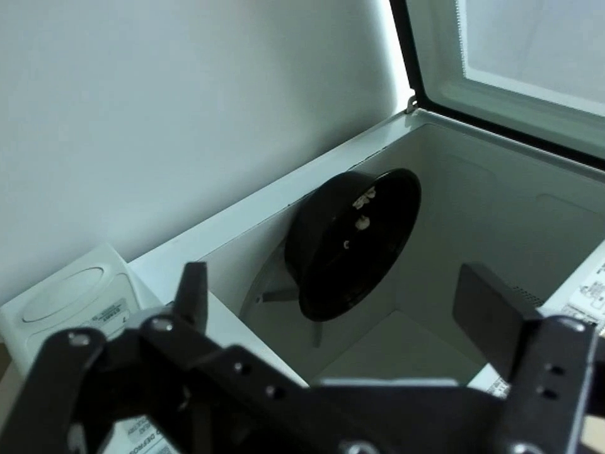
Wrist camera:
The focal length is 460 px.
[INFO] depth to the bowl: 547 mm.
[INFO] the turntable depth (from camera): 521 mm.
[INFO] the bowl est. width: 161 mm.
